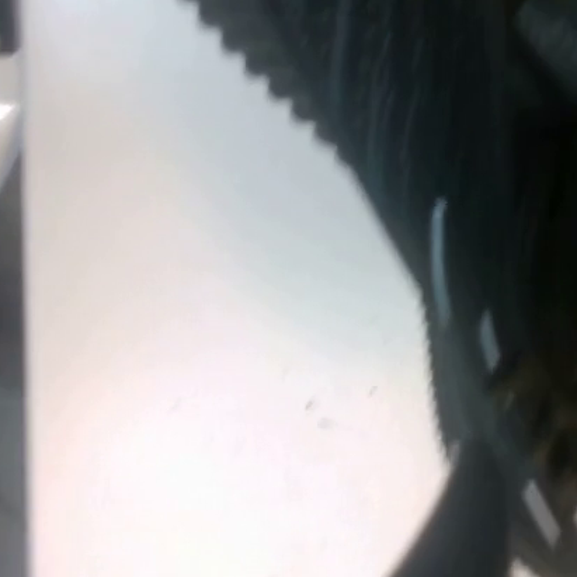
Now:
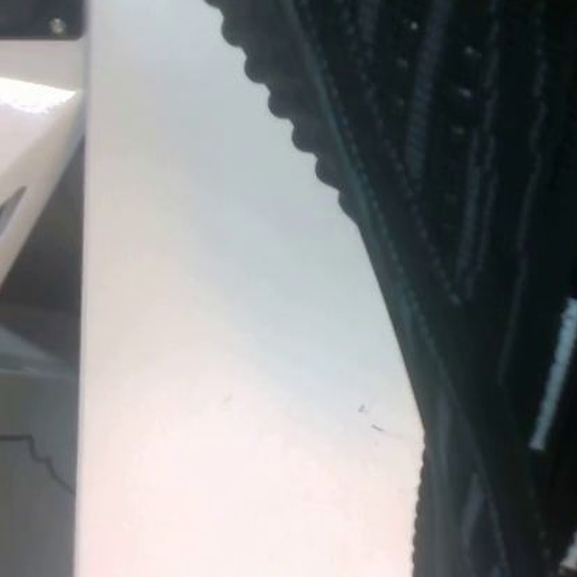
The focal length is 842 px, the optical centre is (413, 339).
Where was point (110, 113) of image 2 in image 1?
[48, 123]
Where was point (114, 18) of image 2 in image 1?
[49, 30]
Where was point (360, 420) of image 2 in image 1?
[309, 415]
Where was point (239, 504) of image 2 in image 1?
[193, 502]
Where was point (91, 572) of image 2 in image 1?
[48, 575]
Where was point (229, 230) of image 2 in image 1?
[172, 235]
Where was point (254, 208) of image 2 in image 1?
[197, 213]
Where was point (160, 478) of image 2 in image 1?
[113, 480]
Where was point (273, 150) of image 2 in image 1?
[213, 156]
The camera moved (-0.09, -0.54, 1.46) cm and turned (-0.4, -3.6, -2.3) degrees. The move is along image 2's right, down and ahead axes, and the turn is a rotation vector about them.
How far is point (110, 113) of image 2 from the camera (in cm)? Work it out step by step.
Same point in image 1: (48, 123)
Lens distortion: small
With the camera's turn undone = (48, 123) rotated by (0.4, 3.6, 2.3) degrees = (117, 109)
Disparity in x = 117 - 110 = 7 px, too small to triangulate
Depth by eye ≈ 41.1 cm
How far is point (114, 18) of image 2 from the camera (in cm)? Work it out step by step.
Same point in image 1: (49, 30)
Lens distortion: small
With the camera's turn undone = (49, 30) rotated by (0.4, 3.6, 2.3) degrees = (122, 18)
Disparity in x = 122 - 114 = 8 px, too small to triangulate
Depth by eye ≈ 42.2 cm
